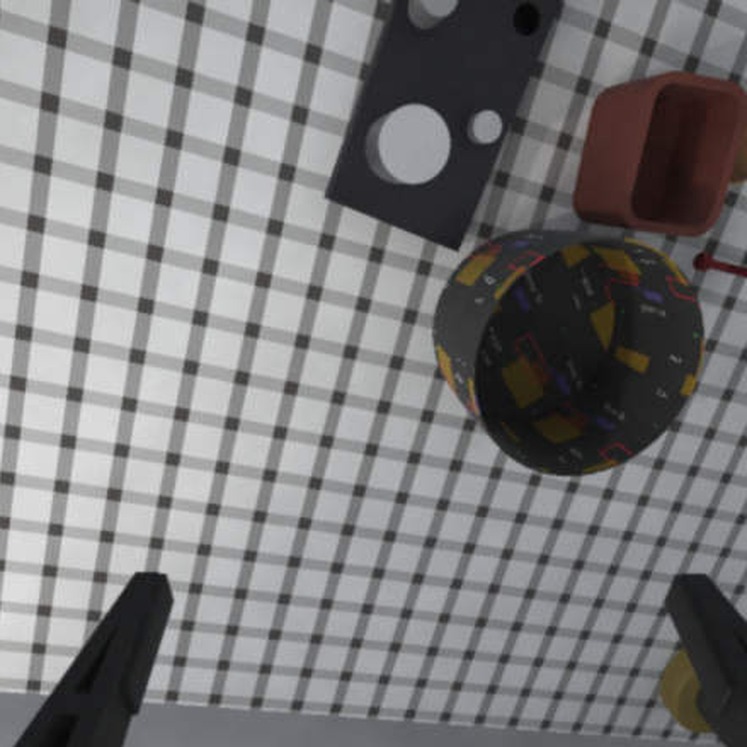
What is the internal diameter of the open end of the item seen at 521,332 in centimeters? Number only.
12.2
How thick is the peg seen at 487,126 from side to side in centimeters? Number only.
1.5
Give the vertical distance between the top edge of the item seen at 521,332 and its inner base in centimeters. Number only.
8.2
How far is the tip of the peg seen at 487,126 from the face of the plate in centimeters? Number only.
1.1
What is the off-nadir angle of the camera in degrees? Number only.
19
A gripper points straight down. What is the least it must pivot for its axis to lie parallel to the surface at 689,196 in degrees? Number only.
0
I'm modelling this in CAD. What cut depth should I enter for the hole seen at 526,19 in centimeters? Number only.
1.7
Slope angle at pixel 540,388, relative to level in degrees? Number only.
0
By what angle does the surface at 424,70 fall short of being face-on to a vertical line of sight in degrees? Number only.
0
